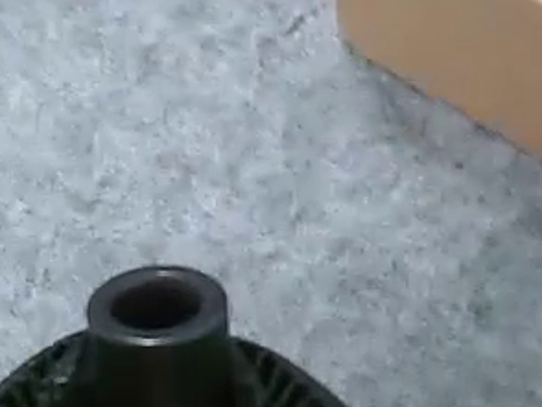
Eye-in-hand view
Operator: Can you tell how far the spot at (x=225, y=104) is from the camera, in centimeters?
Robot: I'd say 25.9 cm.
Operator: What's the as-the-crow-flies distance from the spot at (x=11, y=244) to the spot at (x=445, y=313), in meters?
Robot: Best guess: 0.129 m.
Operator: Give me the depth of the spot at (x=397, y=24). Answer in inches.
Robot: Maybe 9.1 in.
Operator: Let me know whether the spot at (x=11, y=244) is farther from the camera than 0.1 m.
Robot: Yes.
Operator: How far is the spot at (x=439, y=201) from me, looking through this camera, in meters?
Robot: Approximately 0.242 m.
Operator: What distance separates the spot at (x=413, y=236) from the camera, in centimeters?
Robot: About 24.0 cm from the camera.
